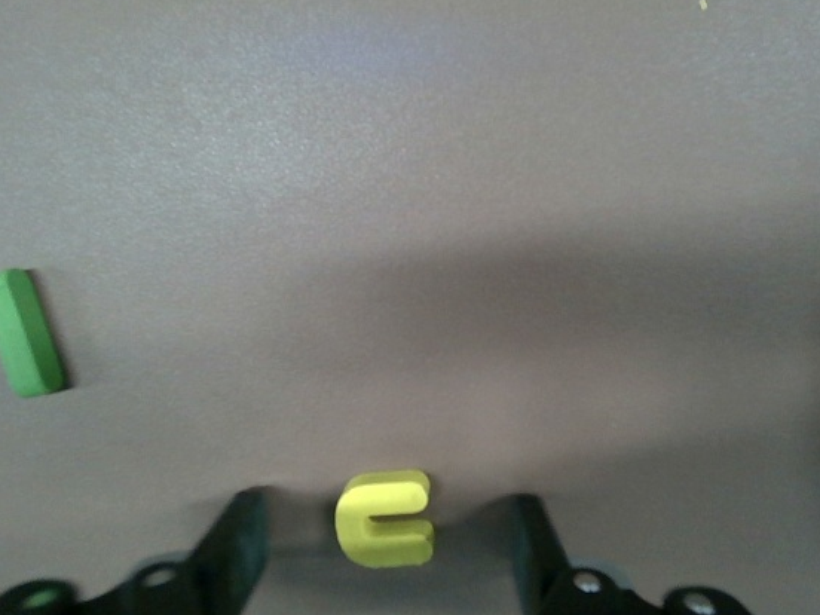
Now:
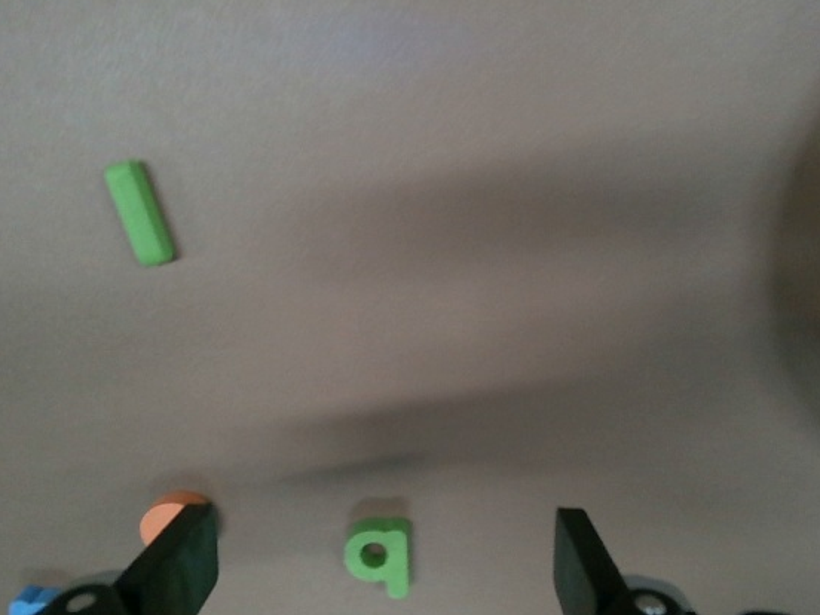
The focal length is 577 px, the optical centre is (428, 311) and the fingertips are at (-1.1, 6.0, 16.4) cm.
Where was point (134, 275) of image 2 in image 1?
[12, 408]
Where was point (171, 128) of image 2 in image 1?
[66, 228]
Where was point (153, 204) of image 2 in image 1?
[39, 320]
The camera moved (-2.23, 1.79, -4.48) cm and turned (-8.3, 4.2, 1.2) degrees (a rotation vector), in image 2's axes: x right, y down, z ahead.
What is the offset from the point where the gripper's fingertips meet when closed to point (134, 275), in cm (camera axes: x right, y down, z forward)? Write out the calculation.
Same point in image 1: (12, 408)
Lens distortion: small
With the camera's turn undone = (12, 408) rotated by (8.3, -4.2, -1.2) degrees = (-47, 336)
Parallax in x = -47 - 134 = -181 px
Pixels from centre = -47 - 428 = -475 px
Depth = (focal length * move right - pixels from centre * move ahead) / parallax = (577 * (-2.23) - (-475) * (-4.48)) / (-181) = (-1286.71 - 2128) / (-181) = -3414.71 / (-181) = 18.9 cm
Right of the camera = (x - centre x) * depth / focal length = (134 - 428) * 18.9 / 577 = -9.6 cm
Down from the camera = (y - centre y) * depth / focal length = (275 - 311) * 18.9 / 577 = -1.2 cm
From the fingertips = (right, down, depth) - fingertips = (-9.6, -1.2, 18.9) - (-1.1, 6.0, 16.4) = (-8.5, -7.2, 2.5) cm
Between the fingers? no
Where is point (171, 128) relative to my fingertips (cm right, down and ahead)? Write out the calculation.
Same point in image 1: (66, 228)
Lens distortion: small
With the camera's turn undone = (66, 228) rotated by (8.3, -4.2, -1.2) degrees = (-12, 142)
Parallax in x = -12 - 171 = -183 px
Pixels from centre = -12 - 428 = -440 px
Depth = (focal length * move right - pixels from centre * move ahead) / parallax = (577 * (-2.23) - (-440) * (-4.48)) / (-183) = (-1286.71 - 1971.2) / (-183) = -3257.91 / (-183) = 17.8 cm
Right of the camera = (x - centre x) * depth / focal length = (171 - 428) * 17.8 / 577 = -7.9 cm
Down from the camera = (y - centre y) * depth / focal length = (128 - 311) * 17.8 / 577 = -5.6 cm
From the fingertips = (right, down, depth) - fingertips = (-7.9, -5.6, 17.8) - (-1.1, 6.0, 16.4) = (-6.8, -11.6, 1.4) cm
Between the fingers? no
